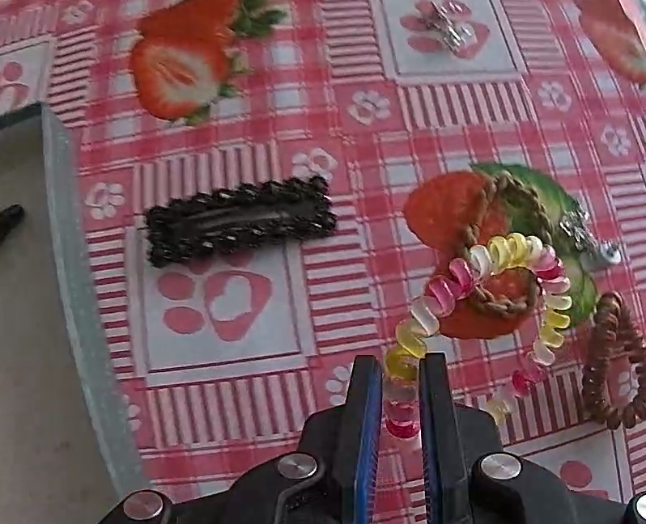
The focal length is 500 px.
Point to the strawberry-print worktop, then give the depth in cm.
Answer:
(445, 109), 22.6 cm

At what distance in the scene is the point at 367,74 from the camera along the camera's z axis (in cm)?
23.0

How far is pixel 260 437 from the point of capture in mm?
190

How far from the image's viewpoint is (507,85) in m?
0.23

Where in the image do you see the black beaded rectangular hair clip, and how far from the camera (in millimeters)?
[240, 220], 204 millimeters

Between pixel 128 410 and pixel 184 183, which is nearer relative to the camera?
pixel 128 410

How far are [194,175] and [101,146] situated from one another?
5.3cm

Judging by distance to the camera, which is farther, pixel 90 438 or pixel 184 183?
pixel 184 183

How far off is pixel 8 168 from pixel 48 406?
112 millimetres

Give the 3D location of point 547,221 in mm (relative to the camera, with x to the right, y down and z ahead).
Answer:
(99, -18, 205)

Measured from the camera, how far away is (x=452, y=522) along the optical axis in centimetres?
7.1

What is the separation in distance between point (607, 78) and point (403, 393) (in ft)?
0.73

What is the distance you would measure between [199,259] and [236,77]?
0.09 m

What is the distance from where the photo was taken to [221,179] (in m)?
0.21

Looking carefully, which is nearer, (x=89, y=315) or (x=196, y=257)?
(x=89, y=315)

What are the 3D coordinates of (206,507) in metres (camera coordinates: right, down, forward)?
(-0.021, 0.042, 0.078)

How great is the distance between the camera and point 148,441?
18.8cm

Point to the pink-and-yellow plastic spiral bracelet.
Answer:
[482,311]

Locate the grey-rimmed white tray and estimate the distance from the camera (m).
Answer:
(65,255), 0.174 m

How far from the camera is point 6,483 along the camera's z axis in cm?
17.5

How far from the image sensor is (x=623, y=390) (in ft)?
0.63
